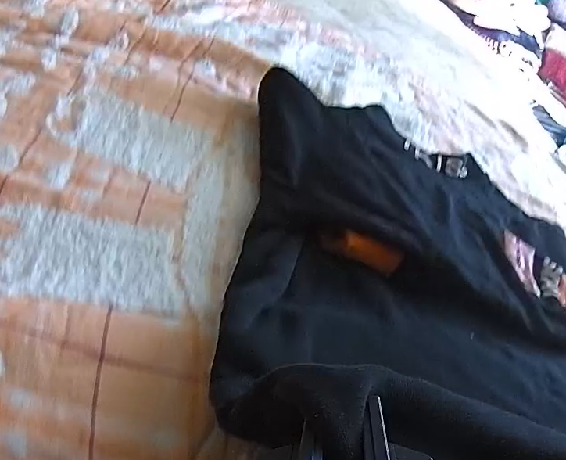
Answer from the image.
I'd like the distance from the camera to point (x=467, y=277). [millimetres] Answer in JSON.
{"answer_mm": 310}

Point to the black shirt, then give the depth in millimetres. Answer in JSON.
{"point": [420, 285], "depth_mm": 306}

